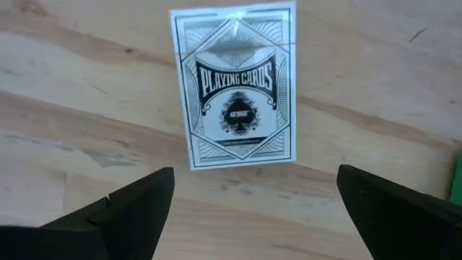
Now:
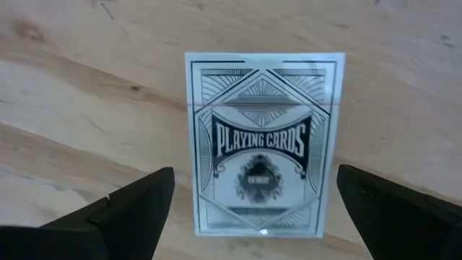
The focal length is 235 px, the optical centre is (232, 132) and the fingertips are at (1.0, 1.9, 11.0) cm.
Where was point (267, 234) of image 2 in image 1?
[251, 162]
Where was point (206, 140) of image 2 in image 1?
[192, 83]
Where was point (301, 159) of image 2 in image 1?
[271, 93]
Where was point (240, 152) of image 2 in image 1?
[222, 91]
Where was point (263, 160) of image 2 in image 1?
[240, 96]
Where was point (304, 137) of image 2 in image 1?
[271, 73]
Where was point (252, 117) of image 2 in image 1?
[228, 60]
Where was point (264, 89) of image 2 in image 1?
[235, 35]
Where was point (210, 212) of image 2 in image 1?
[201, 147]
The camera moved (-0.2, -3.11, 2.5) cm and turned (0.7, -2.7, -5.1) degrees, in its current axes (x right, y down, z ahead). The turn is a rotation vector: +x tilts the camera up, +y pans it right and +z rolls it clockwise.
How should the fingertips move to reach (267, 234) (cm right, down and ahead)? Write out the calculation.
In image 1: (251, 162)
Lens distortion: small
With the camera's turn undone = (251, 162) rotated by (-0.7, 2.7, 5.1) degrees = (259, 167)
Disparity in y = 167 - 234 = -67 px
Pixels from centre = 167 - 132 = 35 px
Depth = (focal length * move down - pixels from centre * move ahead) / disparity = (235 * (-3.11) - 35 * 2.5) / (-67) = (-730.85 - 87.5) / (-67) = -818.35 / (-67) = 12.2 cm
Right of the camera = (x - centre x) * depth / focal length = (267 - 232) * 12.2 / 235 = 1.8 cm
Down from the camera = (y - centre y) * depth / focal length = (234 - 132) * 12.2 / 235 = 5.3 cm
From the fingertips = (right, down, depth) - fingertips = (1.8, 5.3, 12.2) - (1.0, 1.9, 11.0) = (0.8, 3.4, 1.2) cm
Is that point where the fingertips would close? no
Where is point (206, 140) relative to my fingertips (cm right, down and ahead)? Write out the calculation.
In image 1: (192, 83)
Lens distortion: small
With the camera's turn undone = (192, 83) rotated by (-0.7, 2.7, 5.1) degrees = (208, 83)
Disparity in y = 83 - 140 = -57 px
Pixels from centre = 83 - 132 = -49 px
Depth = (focal length * move down - pixels from centre * move ahead) / disparity = (235 * (-3.11) - (-49) * 2.5) / (-57) = (-730.85 - (-122.5)) / (-57) = -608.35 / (-57) = 10.7 cm
Right of the camera = (x - centre x) * depth / focal length = (206 - 232) * 10.7 / 235 = -1.2 cm
Down from the camera = (y - centre y) * depth / focal length = (140 - 132) * 10.7 / 235 = 0.4 cm
From the fingertips = (right, down, depth) - fingertips = (-1.2, 0.4, 10.7) - (1.0, 1.9, 11.0) = (-2.2, -1.5, -0.3) cm
Is that point where the fingertips would close? maybe
